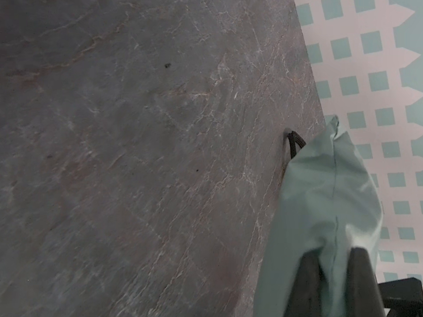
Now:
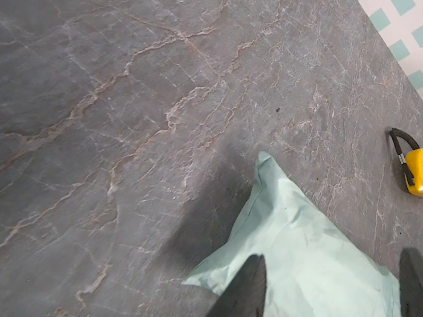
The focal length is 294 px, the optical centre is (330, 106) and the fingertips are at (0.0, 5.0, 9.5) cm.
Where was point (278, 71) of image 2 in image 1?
[181, 16]
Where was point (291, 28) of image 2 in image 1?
out of view
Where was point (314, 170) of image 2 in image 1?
[196, 158]
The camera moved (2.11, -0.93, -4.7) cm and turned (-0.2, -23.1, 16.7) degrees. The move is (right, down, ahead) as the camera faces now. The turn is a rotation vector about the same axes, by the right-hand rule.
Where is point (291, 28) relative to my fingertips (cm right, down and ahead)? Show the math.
Match in image 1: out of view, so can't triangulate
Depth ~ 31.9 cm
Right of the camera ~ -4.3 cm
Down from the camera ~ -8.0 cm
From the fingertips = (right, down, depth) - fingertips = (-4.3, -8.0, 31.9) - (0.0, 5.0, 9.5) = (-4.3, -13.0, 22.4) cm
Between the fingers? no
